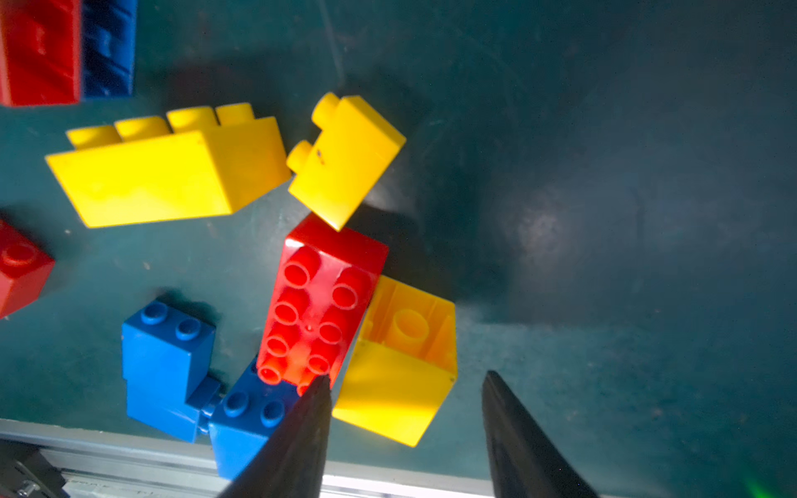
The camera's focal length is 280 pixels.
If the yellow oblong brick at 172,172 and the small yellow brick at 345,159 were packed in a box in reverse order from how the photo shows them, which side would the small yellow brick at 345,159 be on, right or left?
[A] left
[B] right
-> A
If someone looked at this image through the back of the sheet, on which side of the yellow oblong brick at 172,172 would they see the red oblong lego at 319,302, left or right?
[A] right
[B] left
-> B
